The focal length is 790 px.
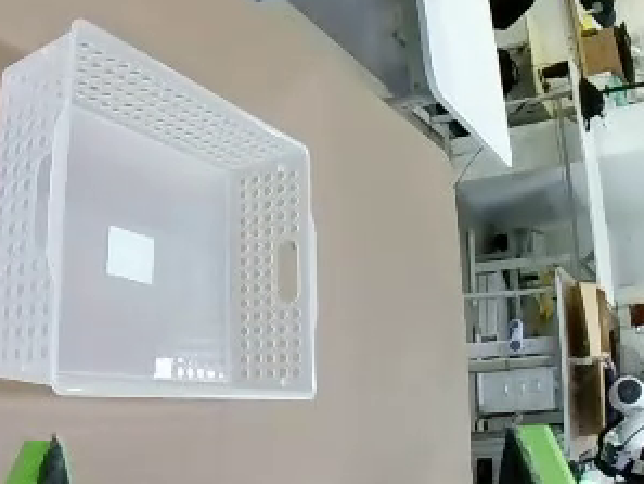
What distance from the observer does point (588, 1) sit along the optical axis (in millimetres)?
3954

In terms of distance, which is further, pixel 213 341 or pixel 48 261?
pixel 213 341

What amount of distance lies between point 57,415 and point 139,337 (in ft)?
0.398

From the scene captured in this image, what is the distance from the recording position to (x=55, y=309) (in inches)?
17.01

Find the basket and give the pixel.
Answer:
(280,263)

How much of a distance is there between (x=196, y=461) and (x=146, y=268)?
185 millimetres

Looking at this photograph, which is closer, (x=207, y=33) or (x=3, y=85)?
(x=3, y=85)

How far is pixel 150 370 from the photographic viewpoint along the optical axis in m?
0.634

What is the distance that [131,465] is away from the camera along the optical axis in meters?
0.596

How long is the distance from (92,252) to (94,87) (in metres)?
0.127

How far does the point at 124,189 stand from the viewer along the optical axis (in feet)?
2.111

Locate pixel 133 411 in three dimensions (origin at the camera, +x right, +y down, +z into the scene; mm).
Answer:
(-150, 138, 613)

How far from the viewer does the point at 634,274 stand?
4.306m

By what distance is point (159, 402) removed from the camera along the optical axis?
65.0 cm

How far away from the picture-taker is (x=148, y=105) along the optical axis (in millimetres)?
622

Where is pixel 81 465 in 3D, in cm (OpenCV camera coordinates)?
(-17.3, 16.5, 54.2)

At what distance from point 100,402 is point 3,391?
0.355ft
